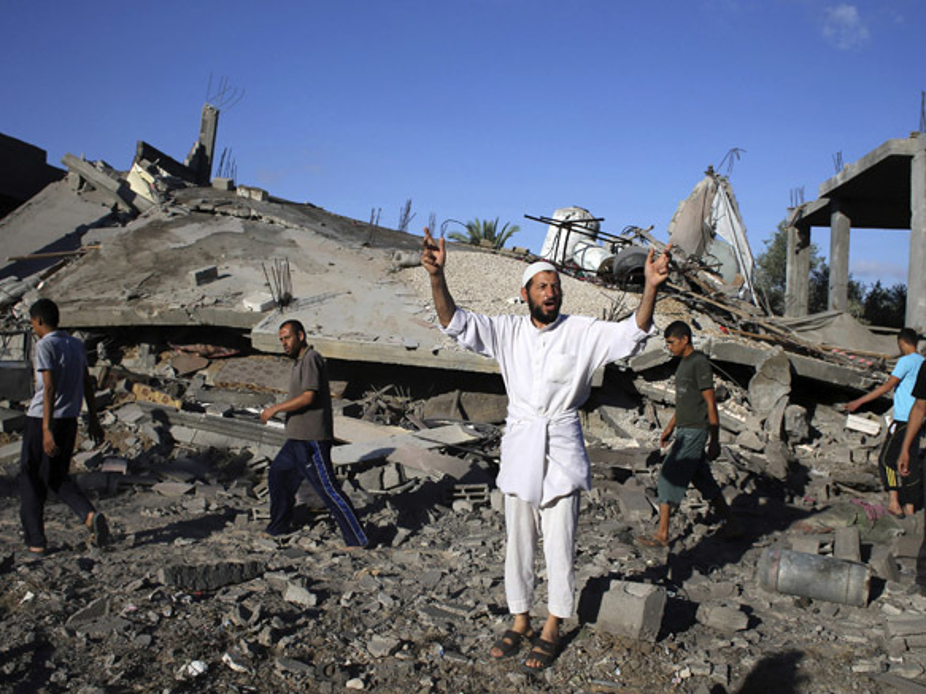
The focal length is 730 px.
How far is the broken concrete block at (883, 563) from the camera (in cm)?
509.8
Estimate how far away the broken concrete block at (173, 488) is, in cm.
670.7
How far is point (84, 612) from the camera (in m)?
3.781
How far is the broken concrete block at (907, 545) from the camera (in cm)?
524.2
